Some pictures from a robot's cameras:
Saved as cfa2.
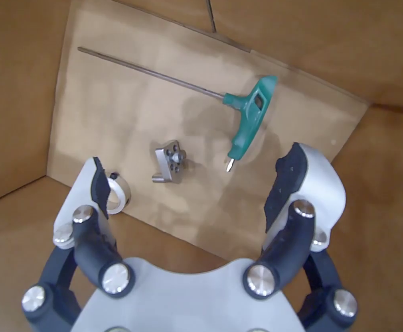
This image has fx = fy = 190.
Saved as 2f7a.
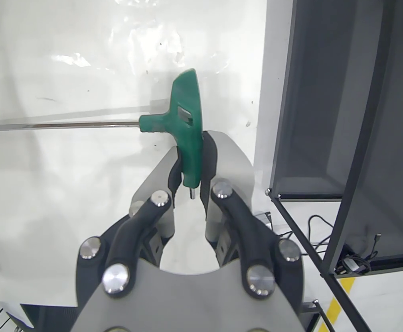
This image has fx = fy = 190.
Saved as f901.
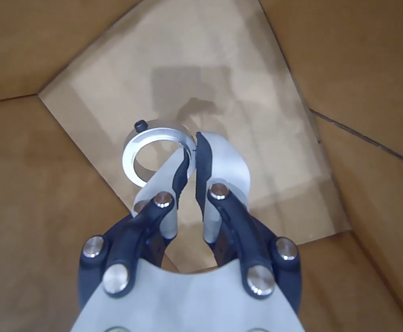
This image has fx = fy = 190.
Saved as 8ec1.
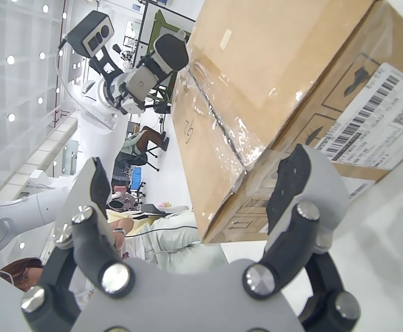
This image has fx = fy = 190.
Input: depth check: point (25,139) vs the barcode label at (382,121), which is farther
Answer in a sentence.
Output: Between point (25,139) and the barcode label at (382,121), the greater distance from the camera belongs to point (25,139).
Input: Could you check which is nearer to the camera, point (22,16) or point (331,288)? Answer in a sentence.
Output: Between point (331,288) and point (22,16), the nearer to the camera turns out to be point (331,288).
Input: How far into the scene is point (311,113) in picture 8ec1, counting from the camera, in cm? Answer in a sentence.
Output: From where the picture was taken, point (311,113) in picture 8ec1 is about 11.7 centimeters away.
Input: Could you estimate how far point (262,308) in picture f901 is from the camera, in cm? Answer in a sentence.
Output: The photo places point (262,308) in picture f901 at a depth of 5.7 centimeters.
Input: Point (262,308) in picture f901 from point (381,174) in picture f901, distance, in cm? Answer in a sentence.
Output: Measured point to point, point (262,308) in picture f901 and point (381,174) in picture f901 are 9.0 centimeters apart.
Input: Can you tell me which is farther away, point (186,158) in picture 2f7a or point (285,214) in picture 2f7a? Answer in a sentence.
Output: Of point (186,158) in picture 2f7a and point (285,214) in picture 2f7a, the one farther from the camera is point (285,214) in picture 2f7a.
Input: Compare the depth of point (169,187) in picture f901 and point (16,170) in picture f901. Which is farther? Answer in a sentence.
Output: Out of point (169,187) in picture f901 and point (16,170) in picture f901, the one further from the camera is point (16,170) in picture f901.
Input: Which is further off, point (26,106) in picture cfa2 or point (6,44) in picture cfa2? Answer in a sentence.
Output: Comparing point (26,106) in picture cfa2 with point (6,44) in picture cfa2, the object at greater depth is point (26,106) in picture cfa2.
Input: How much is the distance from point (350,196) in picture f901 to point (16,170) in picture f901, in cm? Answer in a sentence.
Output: The Euclidean distance from point (350,196) in picture f901 to point (16,170) in picture f901 measures 27.4 centimeters.
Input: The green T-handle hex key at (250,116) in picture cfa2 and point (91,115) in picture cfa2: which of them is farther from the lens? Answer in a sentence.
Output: Of the green T-handle hex key at (250,116) in picture cfa2 and point (91,115) in picture cfa2, the one sitting further away is point (91,115) in picture cfa2.
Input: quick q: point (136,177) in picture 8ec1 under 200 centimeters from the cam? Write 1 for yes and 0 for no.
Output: 0
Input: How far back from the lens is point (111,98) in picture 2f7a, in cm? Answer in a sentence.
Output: Point (111,98) in picture 2f7a lies at roughly 12.3 centimeters from the camera.
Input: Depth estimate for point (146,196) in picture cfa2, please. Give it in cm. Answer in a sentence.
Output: The distance from the camera to point (146,196) in picture cfa2 is 22.3 centimeters.
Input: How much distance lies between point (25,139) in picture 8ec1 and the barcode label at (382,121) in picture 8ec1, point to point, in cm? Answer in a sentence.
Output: Point (25,139) in picture 8ec1 and the barcode label at (382,121) in picture 8ec1 are 684.0 centimeters apart.
